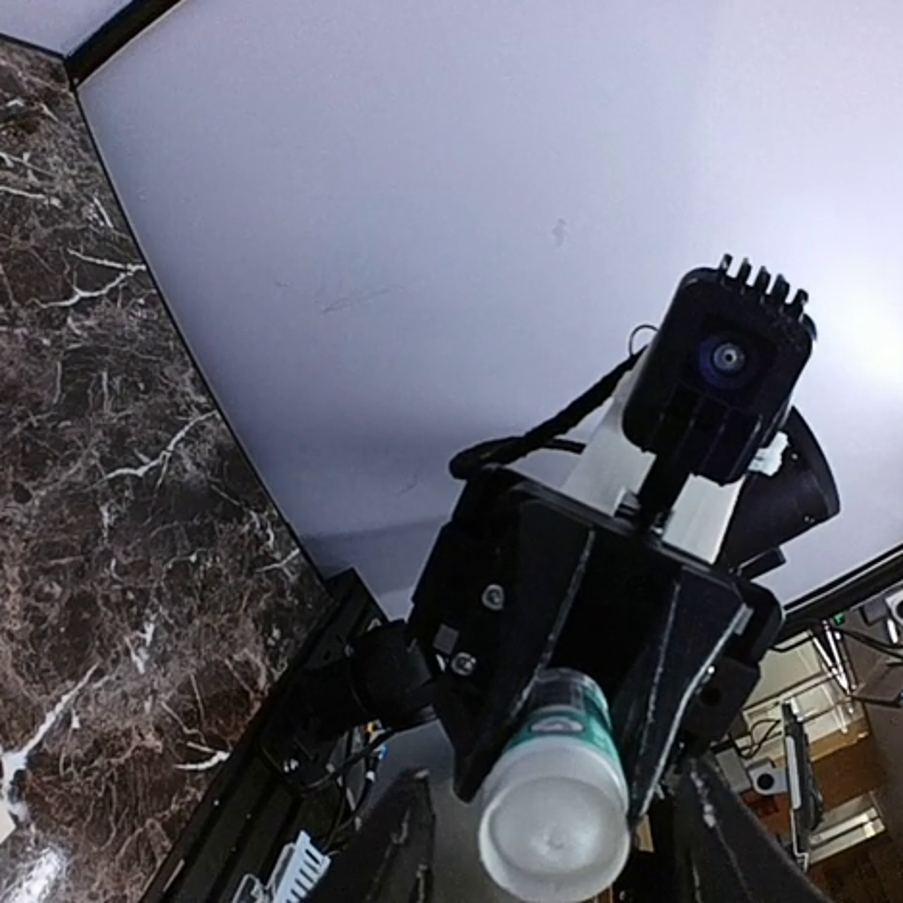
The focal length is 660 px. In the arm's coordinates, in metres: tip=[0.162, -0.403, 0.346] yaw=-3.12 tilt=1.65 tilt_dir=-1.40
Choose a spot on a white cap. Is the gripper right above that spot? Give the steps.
White cap: pixel (551, 836)
Where the gripper would land: (558, 793)
Gap right in the picture ≈ -0.005 m
Gap up in the picture ≈ -0.015 m
Picture right, in the arm's axes = (cos(yaw), sin(yaw)) = (cos(-3.12), sin(-3.12)) = (-1.000, -0.022)
Picture up, in the arm's axes = (-sin(yaw), cos(yaw)) = (0.022, -1.000)
Move = gap right × picture right + gap up × picture up = -0.005 × (-1.000, -0.022) + (-0.015) × (0.022, -1.000) = (0.005, 0.015) m
Goal = tip + move = (0.162, -0.403) + (0.005, 0.015) = (0.167, -0.388) m
Distance to move = √(0.005² + 0.015²) = 0.016 m
Lined up (within 0.02 m)? 0.016 < 0.02, so yes
